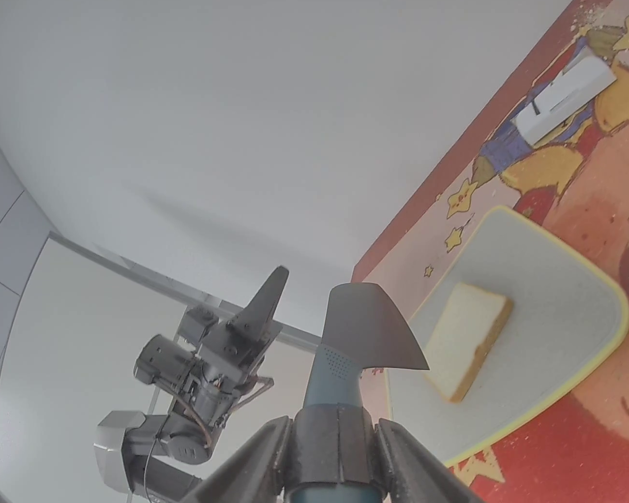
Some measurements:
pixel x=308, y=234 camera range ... 77.7 cm.
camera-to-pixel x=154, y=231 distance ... 107.6 cm.
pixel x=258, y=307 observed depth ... 22.3 cm.
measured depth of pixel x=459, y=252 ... 27.3 cm.
